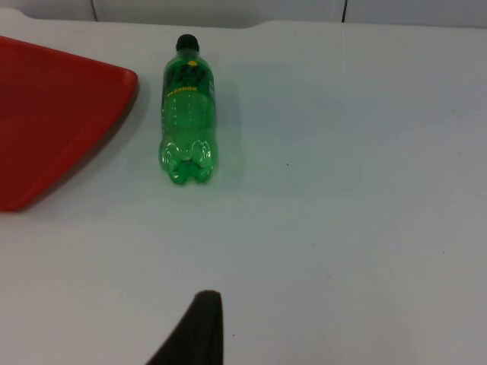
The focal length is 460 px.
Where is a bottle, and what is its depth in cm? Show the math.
Location: (188, 151)
Endpoints: (161, 109), (214, 109)
Span in the image = 214 - 161 = 53 px
Real span ≈ 6.0 cm
Depth = focal length * real span / span in the image = 460 * 6.0 / 53 = 52.1 cm
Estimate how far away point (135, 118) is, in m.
0.588
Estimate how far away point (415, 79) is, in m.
0.635
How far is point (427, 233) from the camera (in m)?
0.469
